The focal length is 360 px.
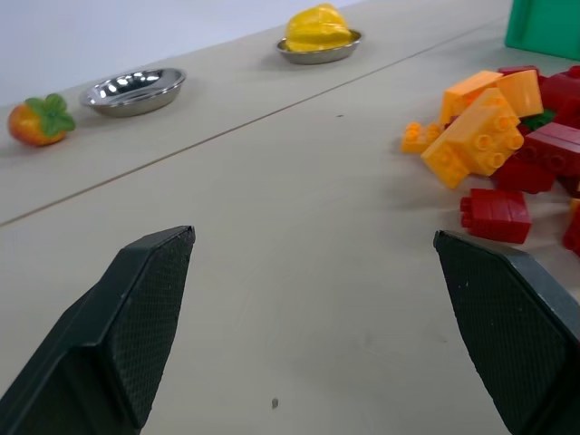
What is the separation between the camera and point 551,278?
0.068 meters

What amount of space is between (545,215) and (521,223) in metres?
0.038

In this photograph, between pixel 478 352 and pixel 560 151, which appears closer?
pixel 478 352

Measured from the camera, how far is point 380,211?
0.225 metres

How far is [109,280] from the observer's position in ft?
0.219

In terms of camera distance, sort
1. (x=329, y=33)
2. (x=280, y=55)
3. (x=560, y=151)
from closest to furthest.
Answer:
(x=560, y=151) → (x=329, y=33) → (x=280, y=55)

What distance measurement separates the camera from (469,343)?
84mm

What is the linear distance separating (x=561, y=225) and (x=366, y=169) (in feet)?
0.404

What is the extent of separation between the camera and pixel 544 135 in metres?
0.207

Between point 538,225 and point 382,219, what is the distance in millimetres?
86

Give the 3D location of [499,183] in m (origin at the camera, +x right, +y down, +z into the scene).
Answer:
(0.132, -0.022, 0.225)

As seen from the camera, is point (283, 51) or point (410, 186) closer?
point (410, 186)

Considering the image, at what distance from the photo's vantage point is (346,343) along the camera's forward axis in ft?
0.502

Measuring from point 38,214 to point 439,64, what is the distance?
1.472ft

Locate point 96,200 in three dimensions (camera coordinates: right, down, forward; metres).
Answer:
(-0.156, -0.014, 0.284)

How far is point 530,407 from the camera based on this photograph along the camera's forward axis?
0.063 m

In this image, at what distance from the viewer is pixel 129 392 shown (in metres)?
0.062

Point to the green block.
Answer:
[544, 119]
